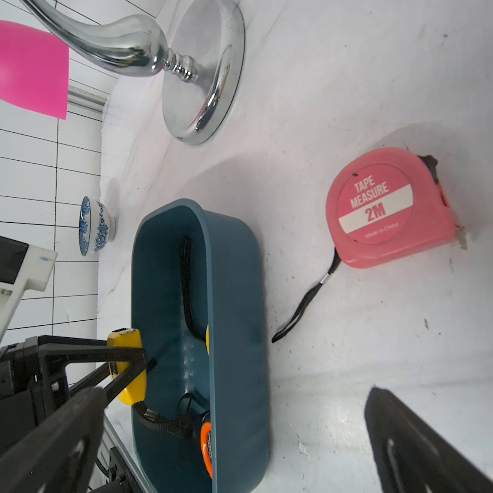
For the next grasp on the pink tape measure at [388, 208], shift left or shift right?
Right
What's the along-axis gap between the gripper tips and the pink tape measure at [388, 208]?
7.8 cm
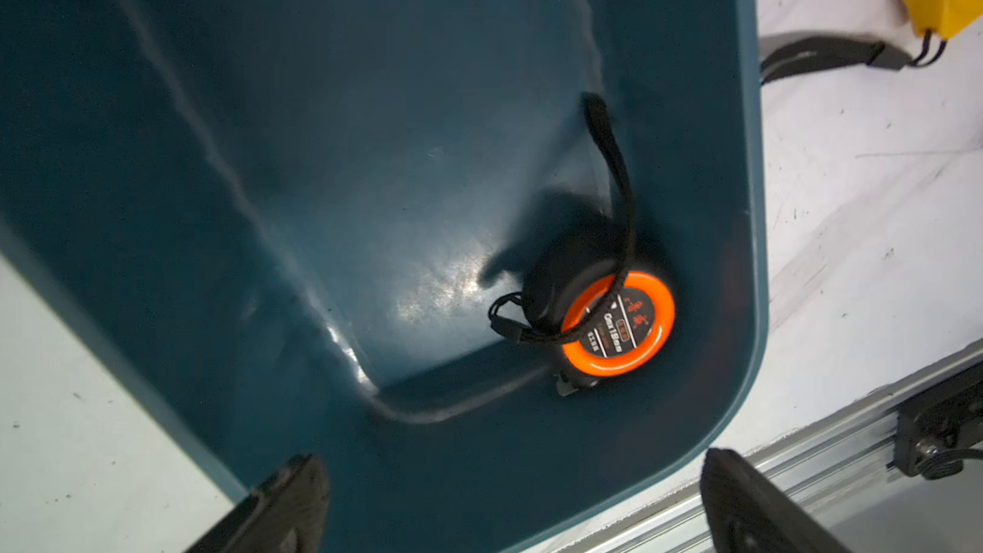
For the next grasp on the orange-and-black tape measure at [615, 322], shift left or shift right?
Right
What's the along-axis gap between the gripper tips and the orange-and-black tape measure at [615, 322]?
6.0 cm
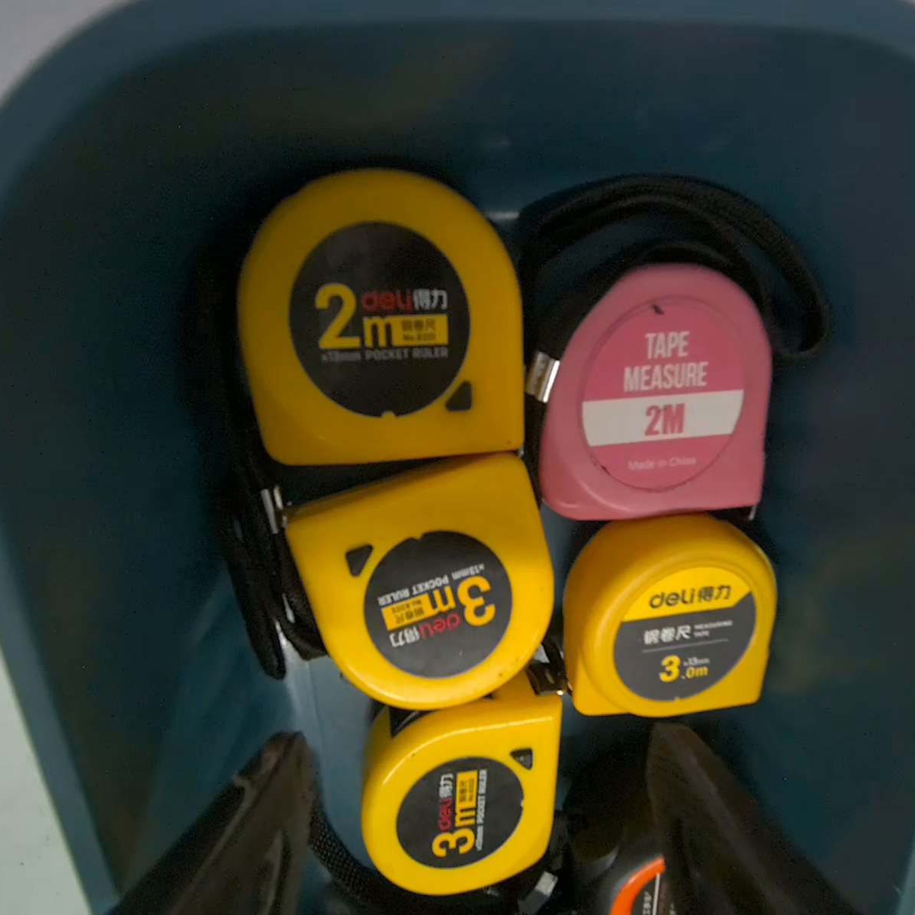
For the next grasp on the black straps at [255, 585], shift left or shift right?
Left
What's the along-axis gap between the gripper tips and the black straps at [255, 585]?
3.1 cm
